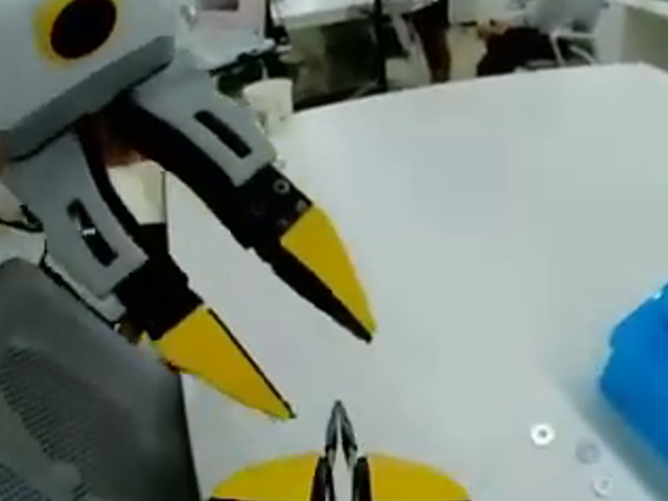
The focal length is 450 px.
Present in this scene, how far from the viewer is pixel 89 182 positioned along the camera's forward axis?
0.435ft

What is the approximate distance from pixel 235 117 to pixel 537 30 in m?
2.282

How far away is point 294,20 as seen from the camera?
6.268ft

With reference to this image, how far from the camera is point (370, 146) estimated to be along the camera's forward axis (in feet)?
1.938

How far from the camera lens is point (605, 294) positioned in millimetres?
330

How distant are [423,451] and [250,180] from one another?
202 mm

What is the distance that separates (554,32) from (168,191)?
214.2 centimetres

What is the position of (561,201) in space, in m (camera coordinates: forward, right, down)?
(0.444, 0.249, -0.052)

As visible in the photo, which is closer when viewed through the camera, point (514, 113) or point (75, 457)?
point (75, 457)

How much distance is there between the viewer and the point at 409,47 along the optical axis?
2.232 metres

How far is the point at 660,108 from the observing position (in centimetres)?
63.5

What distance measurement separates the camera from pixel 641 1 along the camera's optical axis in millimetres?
2232

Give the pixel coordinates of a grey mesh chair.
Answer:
(26,483)

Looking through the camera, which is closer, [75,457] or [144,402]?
[75,457]

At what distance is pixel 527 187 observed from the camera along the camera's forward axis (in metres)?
0.471

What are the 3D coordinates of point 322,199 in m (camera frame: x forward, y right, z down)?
(0.498, -0.013, -0.056)

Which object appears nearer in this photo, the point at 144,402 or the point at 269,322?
the point at 144,402

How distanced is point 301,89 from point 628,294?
2.599 metres
